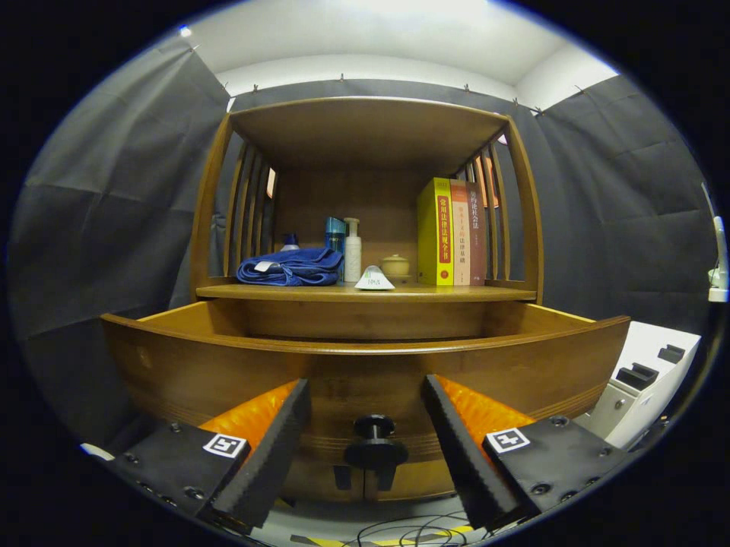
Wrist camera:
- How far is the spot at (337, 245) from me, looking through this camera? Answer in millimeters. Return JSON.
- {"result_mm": 613}
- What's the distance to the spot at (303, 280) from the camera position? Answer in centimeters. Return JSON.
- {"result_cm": 42.8}
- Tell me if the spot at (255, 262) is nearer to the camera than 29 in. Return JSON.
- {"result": true}
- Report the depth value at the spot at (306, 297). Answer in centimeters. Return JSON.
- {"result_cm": 32.3}
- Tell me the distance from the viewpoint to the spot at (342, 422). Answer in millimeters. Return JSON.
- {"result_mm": 143}
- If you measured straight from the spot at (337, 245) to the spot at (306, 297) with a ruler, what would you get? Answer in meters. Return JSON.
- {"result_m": 0.313}
